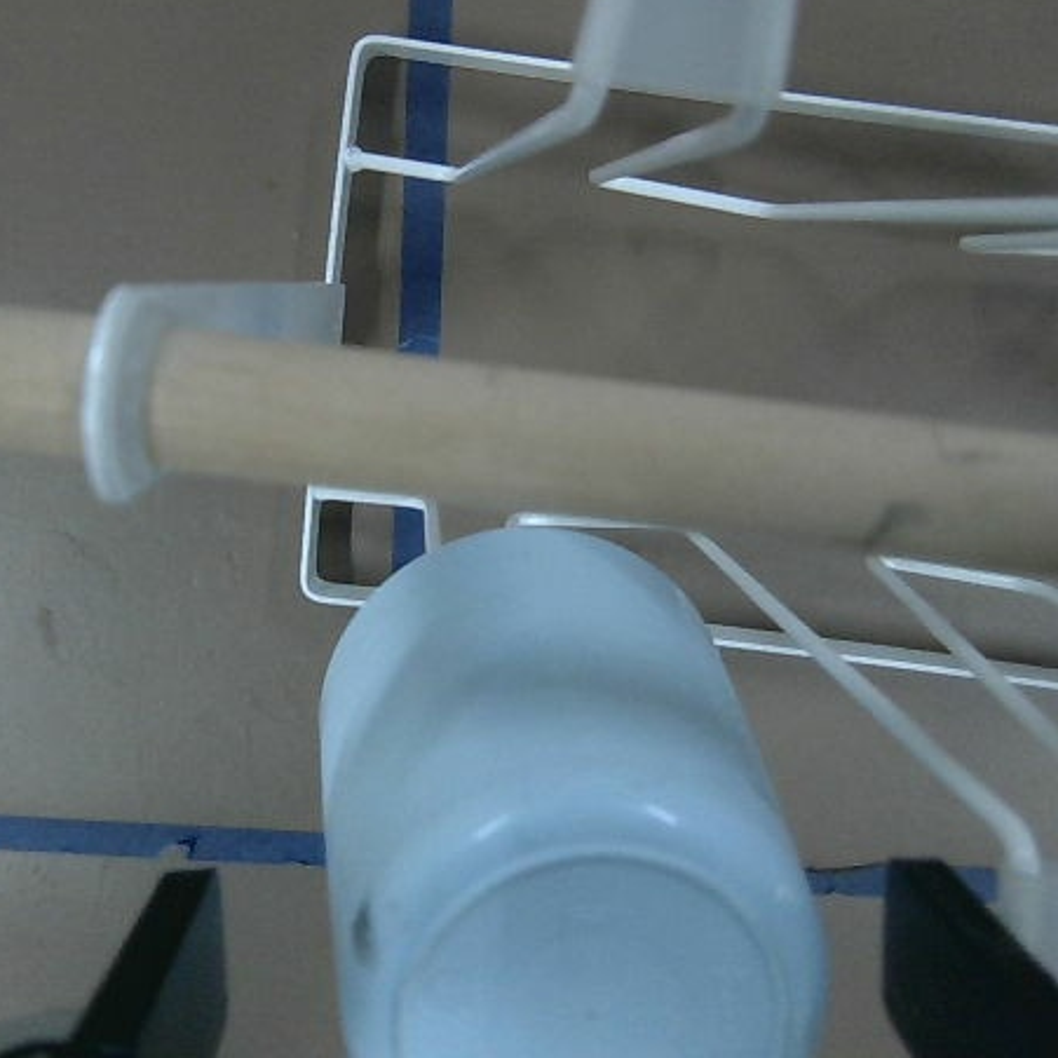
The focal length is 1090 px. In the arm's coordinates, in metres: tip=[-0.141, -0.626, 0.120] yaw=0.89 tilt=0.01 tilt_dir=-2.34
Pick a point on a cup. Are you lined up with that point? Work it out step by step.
Cup: at (566, 845)
Where the gripper would land: (544, 887)
Offset right in the image ≈ 0.000 m
Offset up in the image ≈ 0.023 m
Image right, in the arm's axes = (cos(yaw), sin(yaw)) = (cos(0.89), sin(0.89)) = (0.629, 0.777)
Image up, in the arm's axes = (-sin(yaw), cos(yaw)) = (-0.777, 0.629)
Move = offset right × image right + offset up × image up = 0.000 × (0.629, 0.777) + 0.023 × (-0.777, 0.629) = (-0.018, 0.014) m
New position = tip + move = (-0.141, -0.626) + (-0.018, 0.014) = (-0.159, -0.612) m
Length of the move = √((-0.018)² + 0.014²) = 0.023 m
Lined up (within 0.02 m)? 0.023 ≥ 0.02, so no
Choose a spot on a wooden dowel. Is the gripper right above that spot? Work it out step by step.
Wooden dowel: at (646, 437)
Where the gripper would land: (544, 887)
Offset right in the image ≈ 0.007 m
Offset up in the image ≈ 0.069 m
Image right, in the arm's axes = (cos(yaw), sin(yaw)) = (cos(0.89), sin(0.89)) = (0.629, 0.777)
Image up, in the arm's axes = (-sin(yaw), cos(yaw)) = (-0.777, 0.629)
Move = offset right × image right + offset up × image up = 0.007 × (0.629, 0.777) + 0.069 × (-0.777, 0.629) = (-0.049, 0.049) m
New position = tip + move = (-0.141, -0.626) + (-0.049, 0.049) = (-0.190, -0.577) m
Length of the move = √((-0.049)² + 0.049²) = 0.069 m
Lined up (within 0.02 m)? 0.069 ≥ 0.02, so no
